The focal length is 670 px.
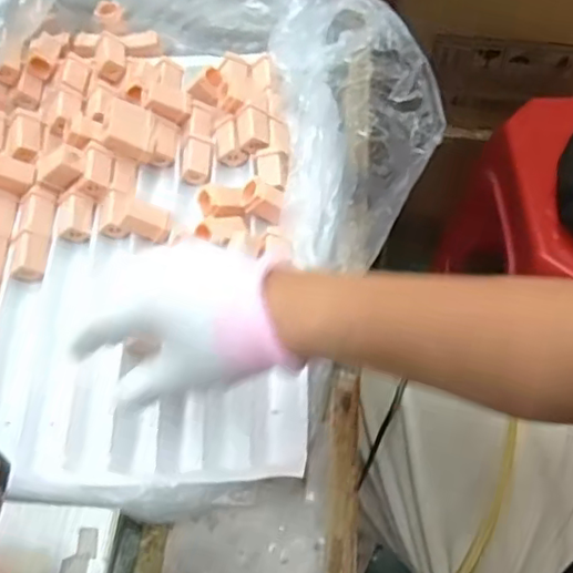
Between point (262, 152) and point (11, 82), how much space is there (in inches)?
9.03

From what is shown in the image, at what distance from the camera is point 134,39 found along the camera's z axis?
62.1 centimetres

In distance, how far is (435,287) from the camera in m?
0.355

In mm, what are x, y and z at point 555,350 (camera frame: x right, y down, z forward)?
(141, 34, 342)

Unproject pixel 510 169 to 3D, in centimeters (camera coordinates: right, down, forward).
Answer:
(26.6, -13.7, 80.1)

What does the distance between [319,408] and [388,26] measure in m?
0.339

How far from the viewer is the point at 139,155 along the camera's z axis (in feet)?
1.784

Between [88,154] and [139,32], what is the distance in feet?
0.532

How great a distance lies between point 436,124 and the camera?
1.826 feet

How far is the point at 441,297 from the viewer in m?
0.351

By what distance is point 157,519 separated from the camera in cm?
39.5

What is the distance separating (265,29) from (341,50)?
9.0 cm

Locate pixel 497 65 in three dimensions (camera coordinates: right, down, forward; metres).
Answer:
(0.286, -0.295, 0.930)

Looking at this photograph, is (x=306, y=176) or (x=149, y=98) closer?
(x=306, y=176)

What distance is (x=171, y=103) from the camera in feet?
1.842

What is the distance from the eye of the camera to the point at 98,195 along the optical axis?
52.9 centimetres

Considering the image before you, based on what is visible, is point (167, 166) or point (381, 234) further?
point (167, 166)

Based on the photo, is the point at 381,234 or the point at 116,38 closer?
the point at 381,234

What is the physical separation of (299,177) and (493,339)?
8.48 inches

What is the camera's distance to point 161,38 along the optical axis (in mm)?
627

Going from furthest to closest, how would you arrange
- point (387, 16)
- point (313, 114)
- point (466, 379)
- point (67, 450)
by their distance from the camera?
1. point (387, 16)
2. point (313, 114)
3. point (67, 450)
4. point (466, 379)

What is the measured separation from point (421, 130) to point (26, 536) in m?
0.422

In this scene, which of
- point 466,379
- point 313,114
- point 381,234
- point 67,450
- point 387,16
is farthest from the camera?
point 387,16
